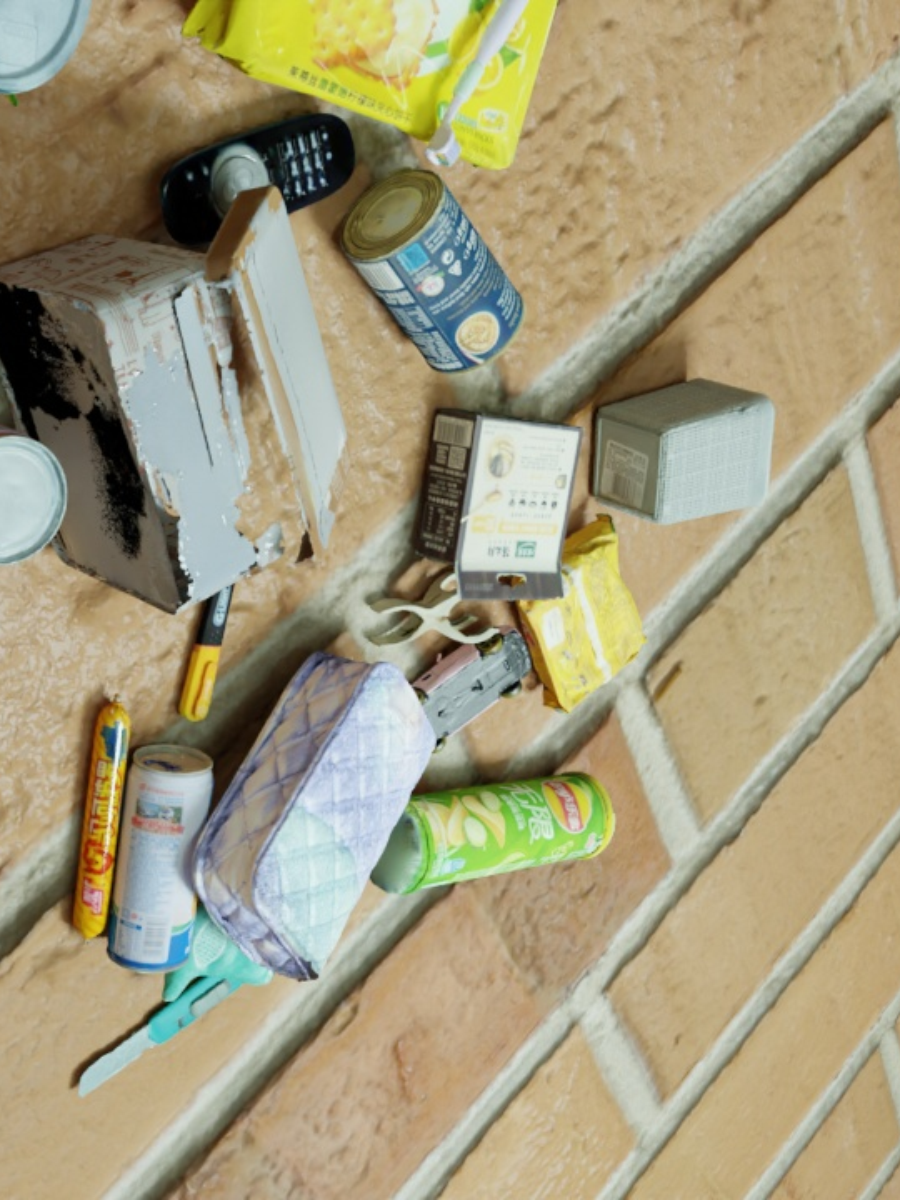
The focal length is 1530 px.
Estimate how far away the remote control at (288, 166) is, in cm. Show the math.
Edges: (161, 215), (353, 140)
Real span across the view ≈ 11.8 cm
Span in the image = √((353 − 161)² + (215 − 140)²) = 206 px
Distance = focal length × real span / span in the image = 1530 × 11.8 / 206 = 87.6 cm
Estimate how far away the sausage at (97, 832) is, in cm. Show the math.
Edges: (116, 700), (87, 938)
Real span across the view ≈ 14.6 cm
Span in the image = √((116 − 87)² + (938 − 700)²) = 240 px
Distance = focal length × real span / span in the image = 1530 × 14.6 / 240 = 93.1 cm
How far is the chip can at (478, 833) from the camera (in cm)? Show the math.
Edges: (374, 867), (614, 821)
Real span across the view ≈ 18.5 cm
Span in the image = √((614 − 374)² + (867 − 821)²) = 244 px
Distance = focal length × real span / span in the image = 1530 × 18.5 / 244 = 116.0 cm
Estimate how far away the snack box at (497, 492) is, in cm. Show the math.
Edges: (504, 417), (482, 600)
Real span across the view ≈ 13.0 cm
Span in the image = √((504 − 482)² + (600 − 417)²) = 184 px
Distance = focal length × real span / span in the image = 1530 × 13.0 / 184 = 108.1 cm
